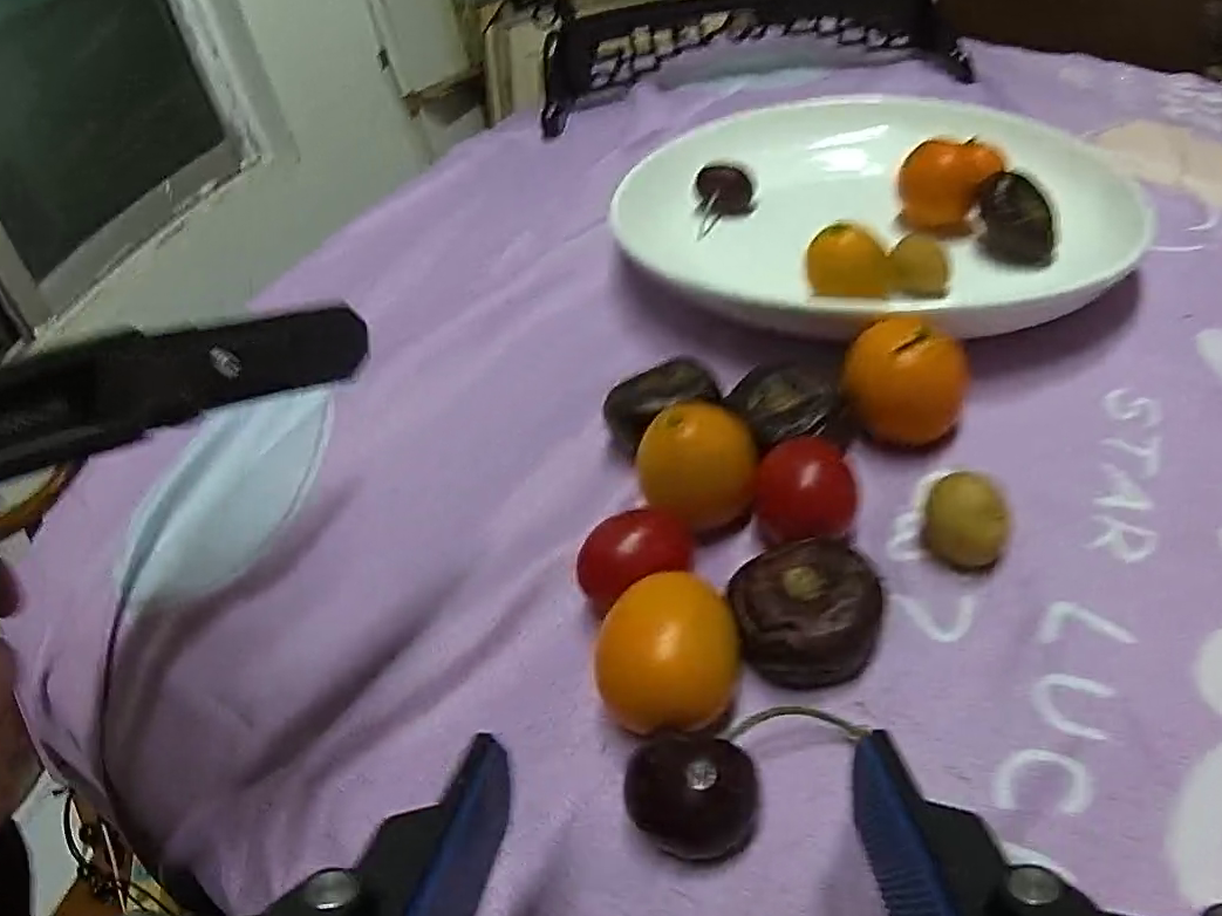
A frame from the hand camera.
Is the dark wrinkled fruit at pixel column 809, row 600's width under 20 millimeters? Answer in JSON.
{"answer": false}
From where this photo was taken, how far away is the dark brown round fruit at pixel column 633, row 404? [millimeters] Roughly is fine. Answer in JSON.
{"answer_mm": 232}
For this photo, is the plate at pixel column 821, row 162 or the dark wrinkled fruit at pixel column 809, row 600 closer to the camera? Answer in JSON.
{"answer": "dark wrinkled fruit"}
